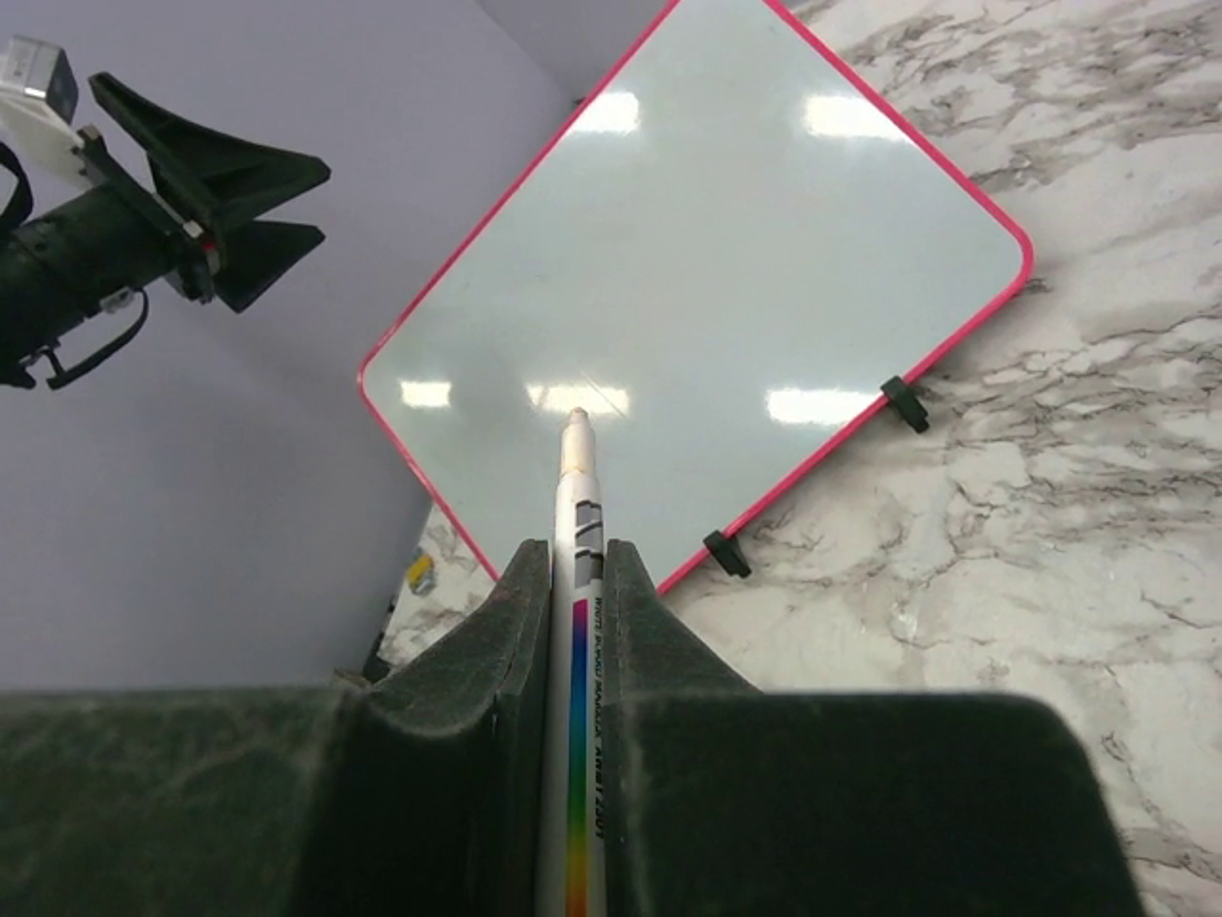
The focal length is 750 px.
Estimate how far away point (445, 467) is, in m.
0.586
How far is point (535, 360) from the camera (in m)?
0.553
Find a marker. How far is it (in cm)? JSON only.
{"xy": [569, 864], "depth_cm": 9.3}
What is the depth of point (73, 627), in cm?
61.7
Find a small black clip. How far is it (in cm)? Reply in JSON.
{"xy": [898, 390], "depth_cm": 45.3}
